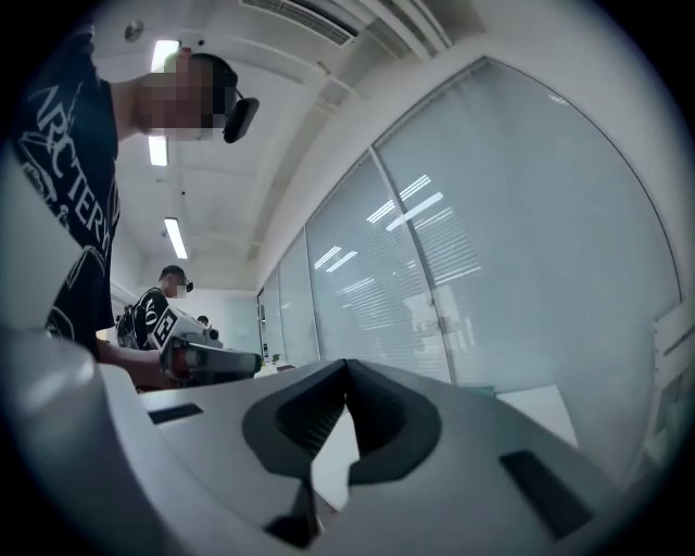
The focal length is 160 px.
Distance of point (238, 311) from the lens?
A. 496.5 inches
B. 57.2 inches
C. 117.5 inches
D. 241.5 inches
C.
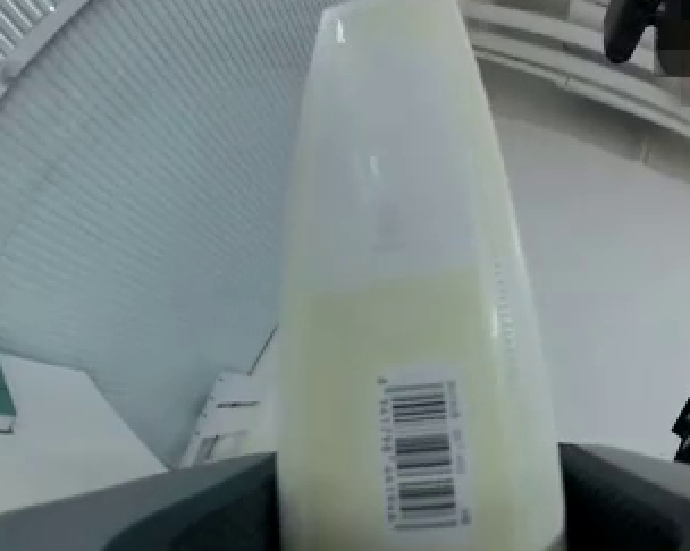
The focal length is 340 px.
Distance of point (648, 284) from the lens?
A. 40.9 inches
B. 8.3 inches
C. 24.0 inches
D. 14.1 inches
A.
